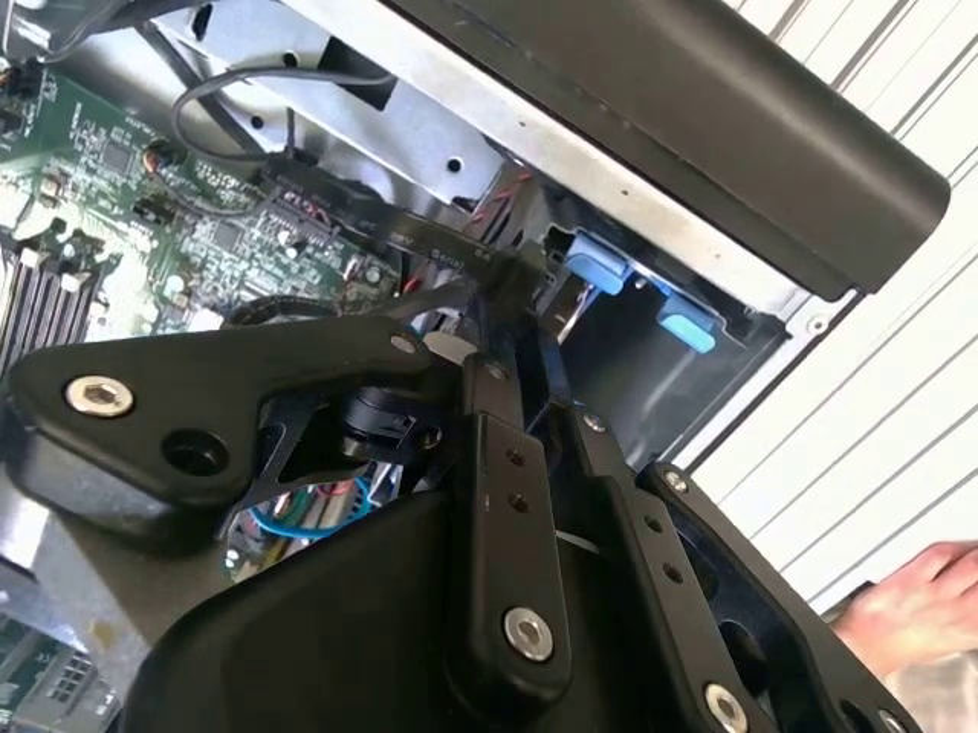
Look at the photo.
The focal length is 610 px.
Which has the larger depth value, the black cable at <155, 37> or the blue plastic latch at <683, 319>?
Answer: black cable
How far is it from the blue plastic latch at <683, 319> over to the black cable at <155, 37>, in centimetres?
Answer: 26.2
